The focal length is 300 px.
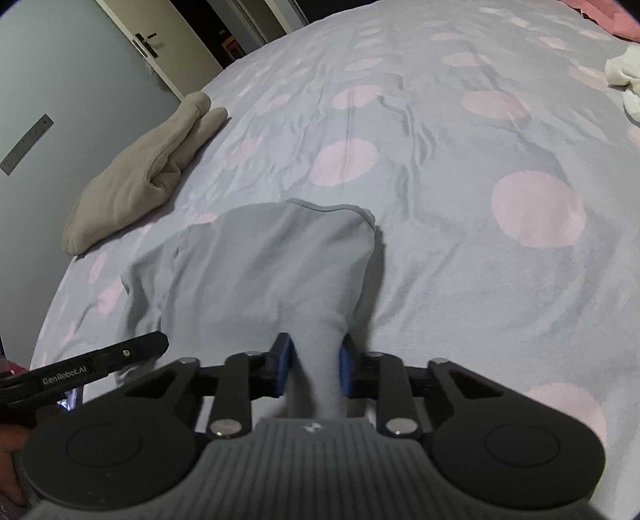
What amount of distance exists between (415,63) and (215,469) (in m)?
0.48

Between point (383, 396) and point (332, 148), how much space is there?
0.27 meters

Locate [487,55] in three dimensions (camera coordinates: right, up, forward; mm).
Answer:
(241, 302, 289)

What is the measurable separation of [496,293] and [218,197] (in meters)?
0.31

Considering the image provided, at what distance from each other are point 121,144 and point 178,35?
3.475 feet

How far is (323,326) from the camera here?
13.0 cm

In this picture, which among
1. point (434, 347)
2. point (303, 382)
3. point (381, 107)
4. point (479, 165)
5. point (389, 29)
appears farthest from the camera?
point (389, 29)

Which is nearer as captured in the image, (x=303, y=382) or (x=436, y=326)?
(x=303, y=382)

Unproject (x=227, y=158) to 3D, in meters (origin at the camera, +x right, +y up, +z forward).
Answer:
(-0.131, 0.163, 0.404)

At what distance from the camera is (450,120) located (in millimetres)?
239

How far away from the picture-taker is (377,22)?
0.61 metres

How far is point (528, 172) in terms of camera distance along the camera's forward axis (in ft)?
0.56

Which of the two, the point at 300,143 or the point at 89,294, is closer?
the point at 300,143

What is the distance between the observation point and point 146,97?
5.252ft

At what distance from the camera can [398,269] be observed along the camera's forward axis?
0.585ft

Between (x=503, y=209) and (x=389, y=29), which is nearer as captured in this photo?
(x=503, y=209)

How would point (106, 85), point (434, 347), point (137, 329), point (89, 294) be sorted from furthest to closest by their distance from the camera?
point (106, 85) > point (89, 294) > point (137, 329) > point (434, 347)

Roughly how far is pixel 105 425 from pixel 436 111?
1.082ft

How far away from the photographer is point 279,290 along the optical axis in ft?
0.50

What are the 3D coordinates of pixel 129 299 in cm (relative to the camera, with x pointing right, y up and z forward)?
(-17.3, -2.8, 23.6)

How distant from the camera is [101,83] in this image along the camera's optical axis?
127.5 centimetres

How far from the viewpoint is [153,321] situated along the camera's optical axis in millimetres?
229

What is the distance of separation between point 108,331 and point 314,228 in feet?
1.05
